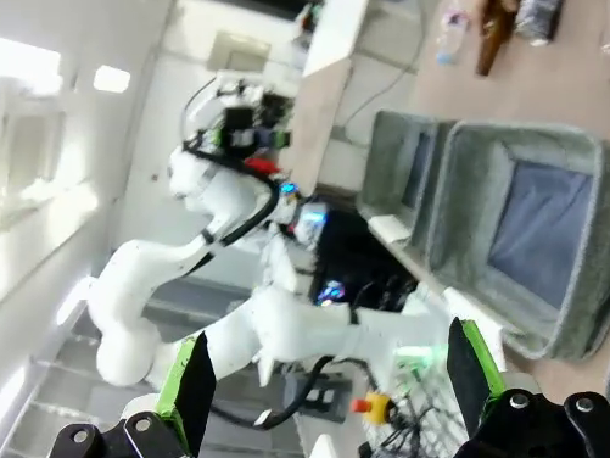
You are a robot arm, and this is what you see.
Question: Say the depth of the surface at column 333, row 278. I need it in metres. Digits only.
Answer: 2.589

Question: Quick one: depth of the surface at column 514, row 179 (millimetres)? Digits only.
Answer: 587

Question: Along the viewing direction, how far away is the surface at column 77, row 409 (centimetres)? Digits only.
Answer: 294.3

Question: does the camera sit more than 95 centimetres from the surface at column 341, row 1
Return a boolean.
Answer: true

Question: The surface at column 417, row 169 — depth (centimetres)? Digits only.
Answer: 88.9

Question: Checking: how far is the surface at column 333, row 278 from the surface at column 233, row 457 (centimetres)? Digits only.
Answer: 177.0

